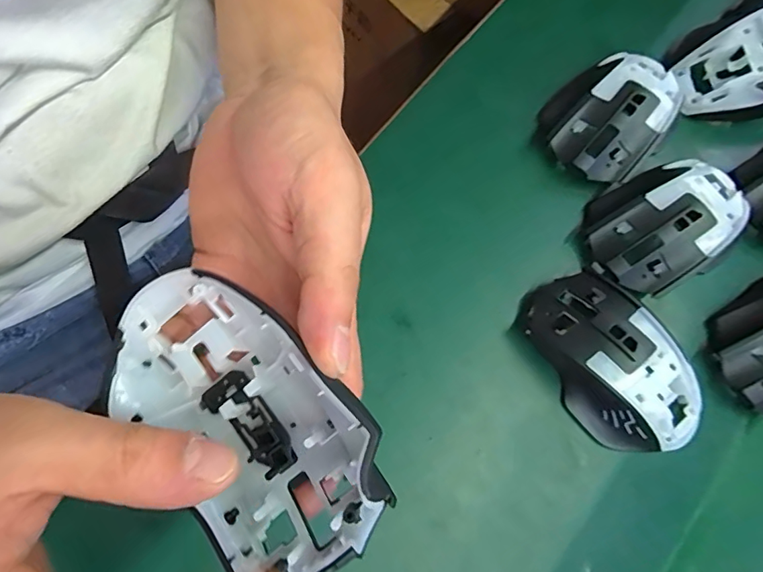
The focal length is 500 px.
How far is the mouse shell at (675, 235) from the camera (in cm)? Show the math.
Edge pixels: (594, 268), (741, 192)
Actual span ≈ 10.7 cm
Span in the image = √((741 − 594)² + (268 − 192)²) = 165 px
Depth = focal length × actual span ÷ span in the image = 500 × 10.7 ÷ 165 = 32.4 cm
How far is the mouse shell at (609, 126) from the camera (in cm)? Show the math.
Edge pixels: (659, 62), (560, 165)
Actual span ≈ 10.0 cm
Span in the image = √((659 − 560)² + (165 − 62)²) = 143 px
Depth = focal length × actual span ÷ span in the image = 500 × 10.0 ÷ 143 = 35.0 cm
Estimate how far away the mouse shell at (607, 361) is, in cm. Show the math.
Edge pixels: (559, 278), (675, 450)
Actual span ≈ 12.4 cm
Span in the image = √((675 − 559)² + (450 − 278)²) = 207 px
Depth = focal length × actual span ÷ span in the image = 500 × 12.4 ÷ 207 = 30.0 cm
